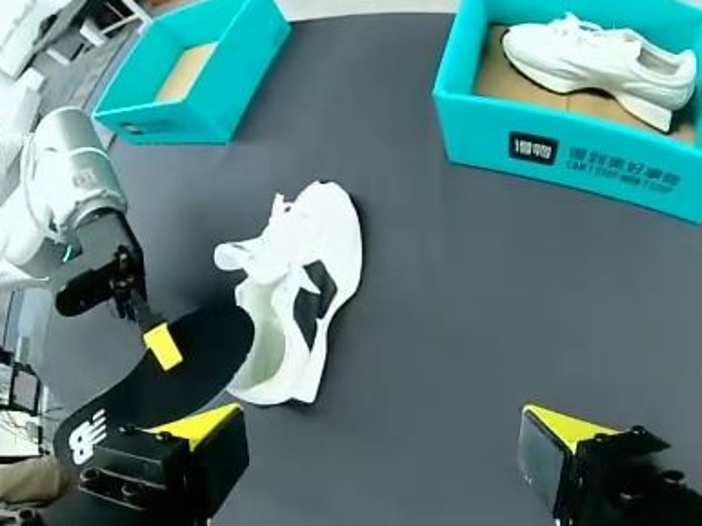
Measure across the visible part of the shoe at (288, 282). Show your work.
Real size: about 23.6 cm
Opposite edges: (288, 202), (288, 399)
Size in pixels = 399 - 202 = 197 px
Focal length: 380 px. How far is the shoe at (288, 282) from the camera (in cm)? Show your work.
Depth = focal length * real size / size in pixels = 380 * 23.6 / 197 = 45.5 cm
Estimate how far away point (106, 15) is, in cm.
251.7
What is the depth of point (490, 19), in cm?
52.6
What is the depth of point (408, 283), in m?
0.472
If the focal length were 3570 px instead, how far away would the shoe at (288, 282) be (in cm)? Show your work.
Depth = focal length * real size / size in pixels = 3570 * 23.6 / 197 = 427.7 cm
